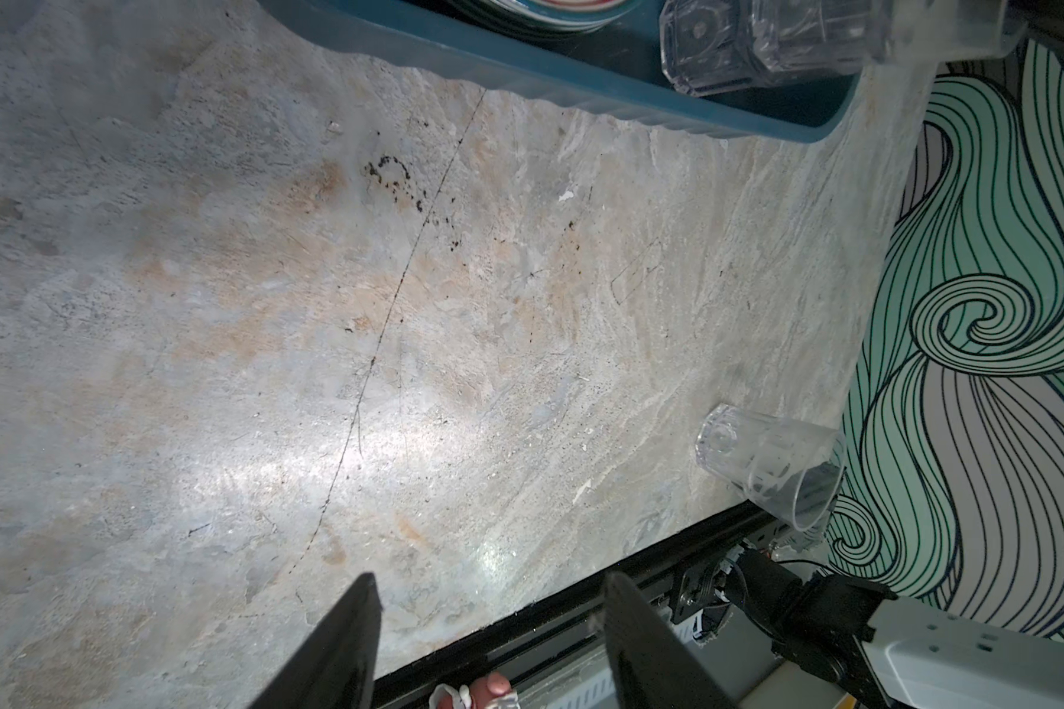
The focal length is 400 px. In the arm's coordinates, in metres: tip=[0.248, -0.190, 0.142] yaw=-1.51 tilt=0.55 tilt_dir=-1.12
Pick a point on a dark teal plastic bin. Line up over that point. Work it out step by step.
Dark teal plastic bin: at (596, 72)
Where the gripper would land: (356, 405)
Error right in the image ≈ 0.081 m
Error up in the image ≈ 0.133 m
Image right, in the arm's axes = (cos(yaw), sin(yaw)) = (cos(-1.51), sin(-1.51)) = (0.061, -0.998)
Image up, in the arm's axes = (-sin(yaw), cos(yaw)) = (0.998, 0.061)
Move = error right · image right + error up · image up = 0.081 · (0.061, -0.998) + 0.133 · (0.998, 0.061) = (0.138, -0.073) m
New position = tip + move = (0.248, -0.190) + (0.138, -0.073) = (0.386, -0.263) m
Length of the move = √(0.138² + (-0.073)²) = 0.156 m
Lined up before moving (within 0.02 m)? 0.156 ≥ 0.02, so no
